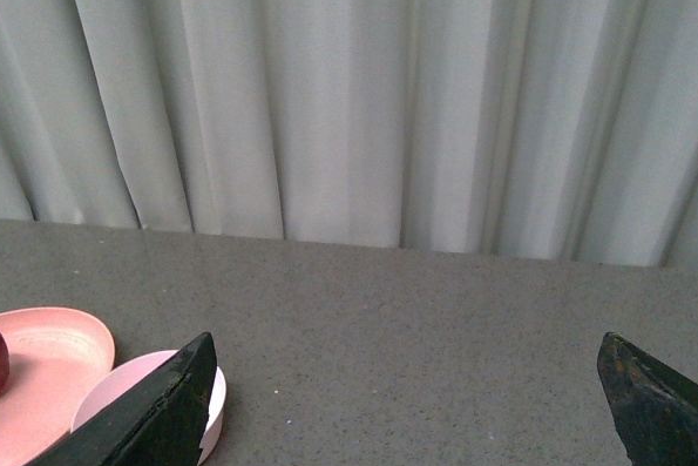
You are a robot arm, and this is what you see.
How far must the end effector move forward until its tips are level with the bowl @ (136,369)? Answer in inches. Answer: approximately 9.1 in
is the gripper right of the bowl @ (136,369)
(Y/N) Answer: Y
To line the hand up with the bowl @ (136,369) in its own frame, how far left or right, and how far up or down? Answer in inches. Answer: 8.3 in to the left, then 9.6 in down
